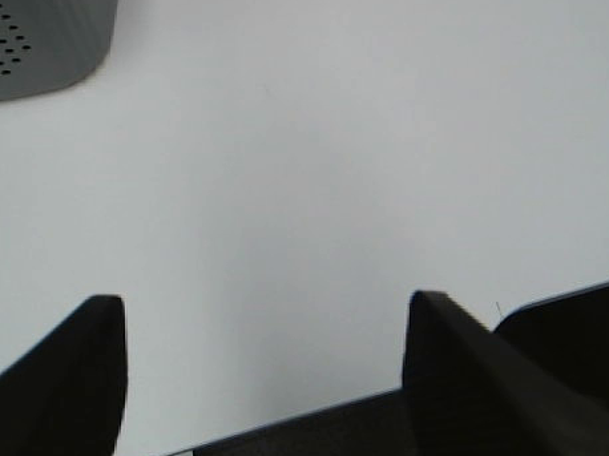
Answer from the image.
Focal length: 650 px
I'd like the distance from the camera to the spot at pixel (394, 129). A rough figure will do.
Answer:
43 centimetres
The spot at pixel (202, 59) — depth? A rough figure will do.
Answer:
45 centimetres
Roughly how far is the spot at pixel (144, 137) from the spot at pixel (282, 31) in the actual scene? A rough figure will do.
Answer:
12 centimetres
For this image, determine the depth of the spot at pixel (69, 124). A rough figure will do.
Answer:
43 centimetres
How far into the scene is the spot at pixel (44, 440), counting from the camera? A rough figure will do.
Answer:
8 centimetres
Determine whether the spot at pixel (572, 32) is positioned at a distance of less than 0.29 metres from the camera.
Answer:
No
